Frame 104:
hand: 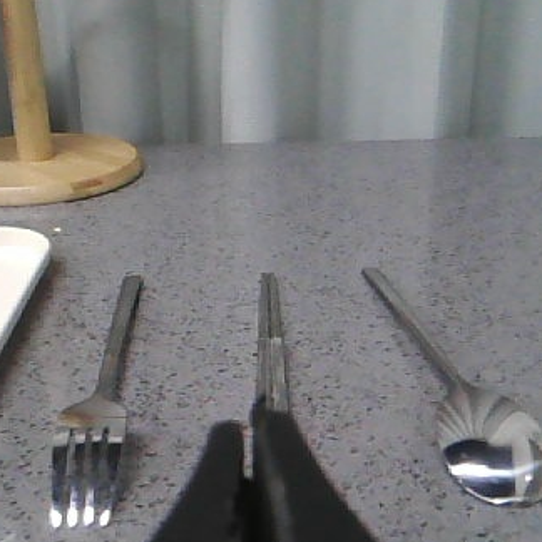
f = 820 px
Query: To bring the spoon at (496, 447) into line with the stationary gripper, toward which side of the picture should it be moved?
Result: left
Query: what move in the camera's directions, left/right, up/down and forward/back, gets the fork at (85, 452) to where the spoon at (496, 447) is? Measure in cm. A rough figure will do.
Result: right: 13, then up: 0, then forward: 1
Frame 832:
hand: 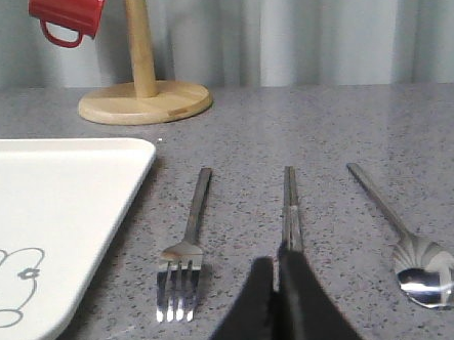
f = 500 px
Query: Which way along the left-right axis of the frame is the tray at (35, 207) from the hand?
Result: left
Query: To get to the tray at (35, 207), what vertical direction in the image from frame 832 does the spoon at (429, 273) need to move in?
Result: up
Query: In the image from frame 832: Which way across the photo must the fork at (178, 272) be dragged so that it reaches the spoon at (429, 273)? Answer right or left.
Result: right
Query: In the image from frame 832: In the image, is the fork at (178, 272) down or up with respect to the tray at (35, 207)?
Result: down
